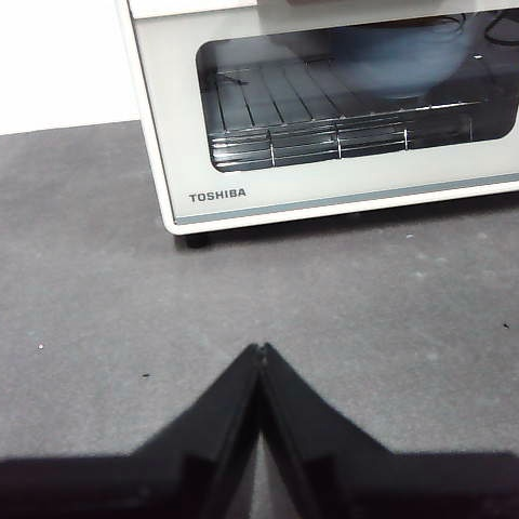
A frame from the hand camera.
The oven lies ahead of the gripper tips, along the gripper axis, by 10.0 inches.
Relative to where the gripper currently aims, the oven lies 2.7 inches to the right and 1.1 inches up.
